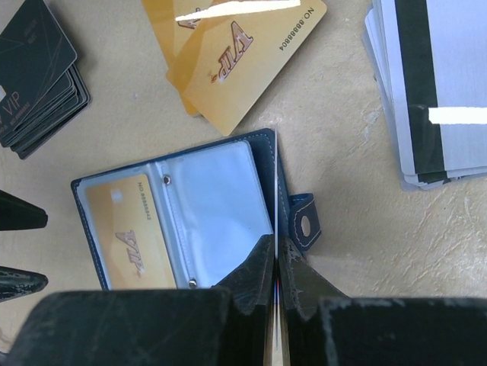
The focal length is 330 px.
Query: Please estimate how far the gold card near (135, 259) lies ahead of the gripper tips along its pointing axis.
Result: 1.4 inches.
Query: Am I to the right of the gold card near (135, 259), meaning I should slide left?
[A] No
[B] Yes
Result: B
